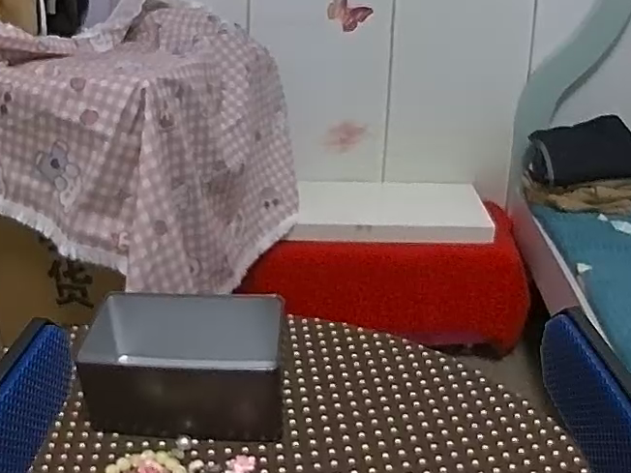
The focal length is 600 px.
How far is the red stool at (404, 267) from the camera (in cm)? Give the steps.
Physical size ≈ 67.0 cm
Edge pixels: (266, 253), (527, 281)
Size in pixels = √((527 - 266)² + (281 - 253)²) = 262 px
Depth = focal length · physical size / size in pixels = 600 · 67.0 / 262 = 153.4 cm
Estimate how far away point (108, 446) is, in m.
0.38
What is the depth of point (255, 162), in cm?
144.9
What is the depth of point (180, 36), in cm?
141.1
